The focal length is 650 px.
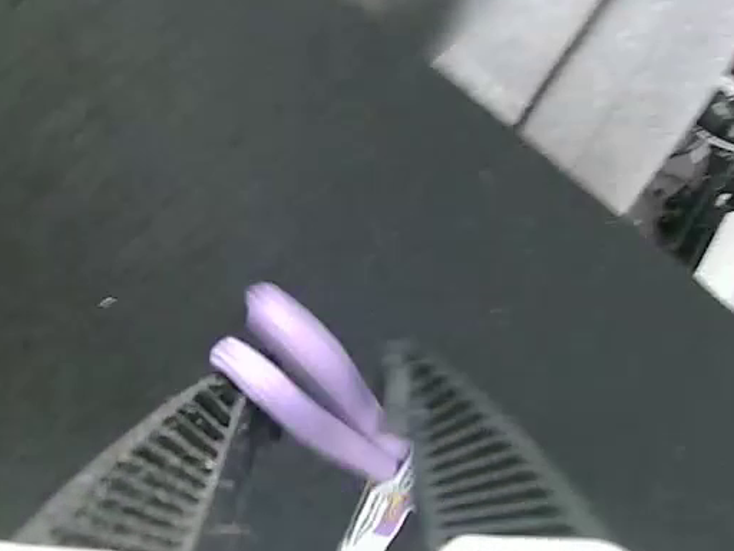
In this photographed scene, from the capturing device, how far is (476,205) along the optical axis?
0.34 metres

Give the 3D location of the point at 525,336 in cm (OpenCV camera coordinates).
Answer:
(7.6, 2.9, 32.0)

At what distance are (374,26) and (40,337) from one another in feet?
0.78

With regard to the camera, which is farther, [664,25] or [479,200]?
[664,25]

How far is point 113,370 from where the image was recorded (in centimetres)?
26.2

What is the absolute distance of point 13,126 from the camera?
0.929ft

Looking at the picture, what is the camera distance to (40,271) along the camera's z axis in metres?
0.27

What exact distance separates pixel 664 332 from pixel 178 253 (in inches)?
9.70

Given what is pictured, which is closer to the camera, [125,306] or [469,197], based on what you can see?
[125,306]

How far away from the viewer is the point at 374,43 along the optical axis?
0.36 meters

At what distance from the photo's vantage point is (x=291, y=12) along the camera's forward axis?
1.138 feet

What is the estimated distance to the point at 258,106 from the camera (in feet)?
1.05

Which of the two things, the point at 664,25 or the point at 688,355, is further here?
the point at 664,25

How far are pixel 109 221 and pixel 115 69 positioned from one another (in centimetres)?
8.0

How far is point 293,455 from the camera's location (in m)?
0.27

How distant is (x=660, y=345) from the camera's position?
13.36 inches

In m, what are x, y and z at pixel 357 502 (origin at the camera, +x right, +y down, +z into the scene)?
(-0.004, 0.094, 0.273)

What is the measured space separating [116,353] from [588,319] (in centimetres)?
22.5

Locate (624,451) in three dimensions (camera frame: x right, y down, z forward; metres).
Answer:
(0.120, 0.082, 0.314)

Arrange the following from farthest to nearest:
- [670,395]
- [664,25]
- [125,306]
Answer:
[664,25]
[670,395]
[125,306]

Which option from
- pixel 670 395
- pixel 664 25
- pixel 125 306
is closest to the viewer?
pixel 125 306

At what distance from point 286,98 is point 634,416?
23.1 centimetres

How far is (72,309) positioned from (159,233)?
4.9cm
